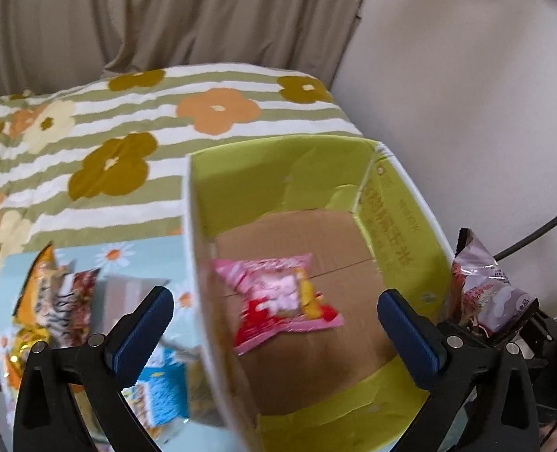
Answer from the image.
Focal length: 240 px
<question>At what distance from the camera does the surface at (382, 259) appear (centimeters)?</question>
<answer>32.6 cm</answer>
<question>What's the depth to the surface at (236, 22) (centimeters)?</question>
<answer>85.0 cm</answer>
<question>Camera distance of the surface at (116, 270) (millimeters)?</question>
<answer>268 mm</answer>
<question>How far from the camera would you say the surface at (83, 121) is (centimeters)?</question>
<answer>62.0 cm</answer>
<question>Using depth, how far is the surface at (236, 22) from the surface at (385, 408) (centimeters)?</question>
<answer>138.2 cm</answer>
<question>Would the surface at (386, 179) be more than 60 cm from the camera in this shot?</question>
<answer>no</answer>
